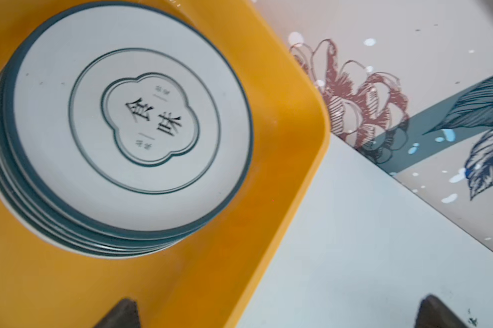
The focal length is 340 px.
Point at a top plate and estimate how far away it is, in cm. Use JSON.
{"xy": [126, 112], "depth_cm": 26.0}
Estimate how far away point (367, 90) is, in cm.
43.1
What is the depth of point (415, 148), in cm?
49.7
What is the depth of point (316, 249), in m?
0.38
